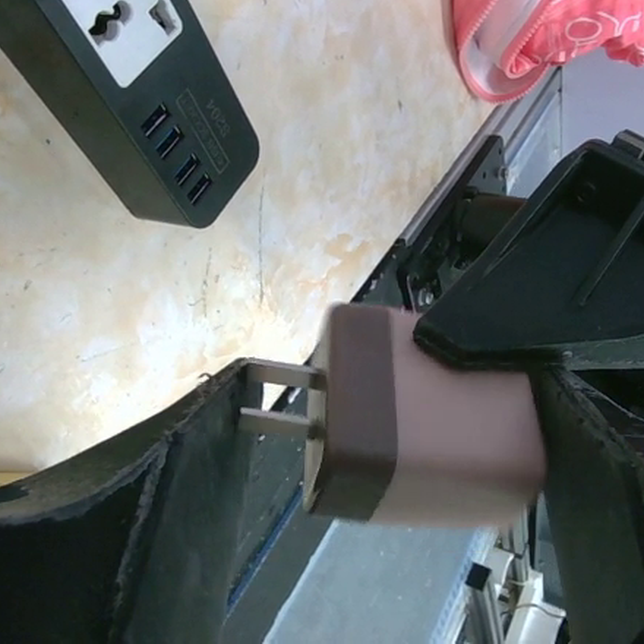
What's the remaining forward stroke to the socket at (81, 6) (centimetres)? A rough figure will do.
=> 9 centimetres more.
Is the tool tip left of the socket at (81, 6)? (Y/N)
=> N.
